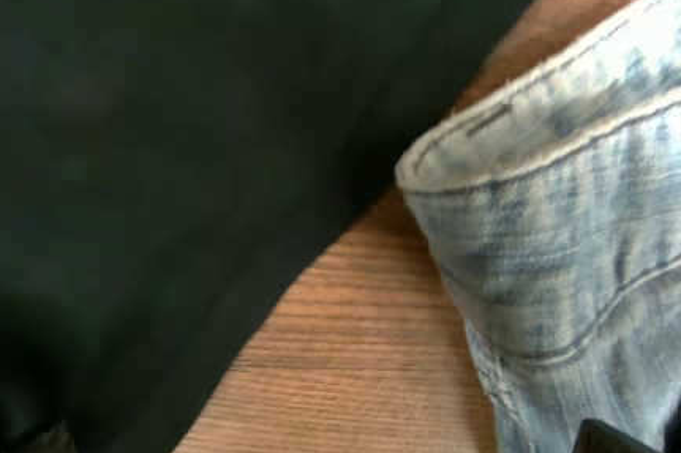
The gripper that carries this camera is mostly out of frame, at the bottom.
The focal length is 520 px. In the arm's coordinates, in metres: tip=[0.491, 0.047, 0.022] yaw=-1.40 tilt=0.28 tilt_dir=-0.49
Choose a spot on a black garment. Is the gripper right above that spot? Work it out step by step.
Black garment: pixel (111, 142)
Spot straight below the gripper: (301, 369)
Error right in the image ≈ -0.039 m
Error up in the image ≈ 0.054 m
Image right, in the arm's axes = (cos(yaw), sin(yaw)) = (cos(-1.40), sin(-1.40)) = (0.170, -0.985)
Image up, in the arm's axes = (-sin(yaw), cos(yaw)) = (0.985, 0.170)
Move = error right × image right + error up × image up = -0.039 × (0.170, -0.985) + 0.054 × (0.985, 0.170) = (0.047, 0.048) m
Goal = tip + move = (0.491, 0.047) + (0.047, 0.048) = (0.538, 0.095) m
Distance to move = √(0.047² + 0.048²) = 0.067 m
Lined up (within 0.02 m)? 0.067 ≥ 0.02, so no
